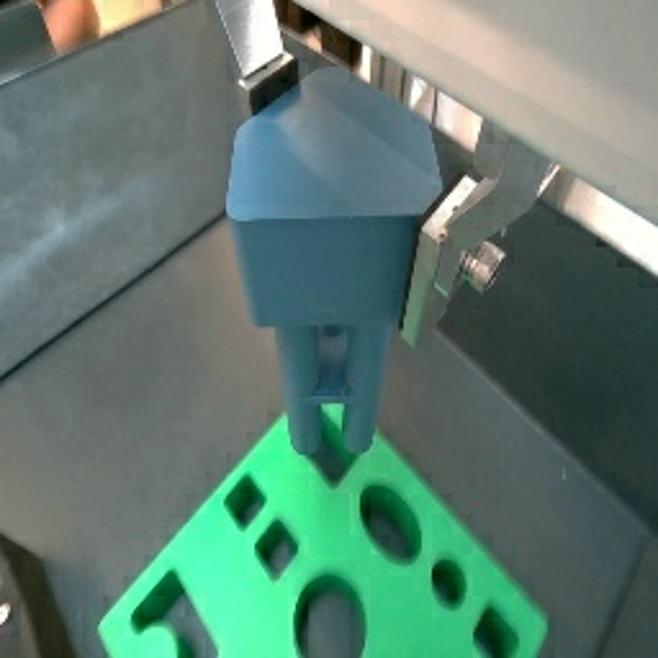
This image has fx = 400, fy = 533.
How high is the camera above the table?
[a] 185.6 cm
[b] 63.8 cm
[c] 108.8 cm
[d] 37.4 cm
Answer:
[d] 37.4 cm
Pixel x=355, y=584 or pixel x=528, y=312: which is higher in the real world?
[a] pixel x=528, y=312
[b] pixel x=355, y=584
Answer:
[a] pixel x=528, y=312
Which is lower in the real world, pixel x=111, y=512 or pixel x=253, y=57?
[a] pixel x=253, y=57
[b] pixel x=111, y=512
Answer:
[b] pixel x=111, y=512
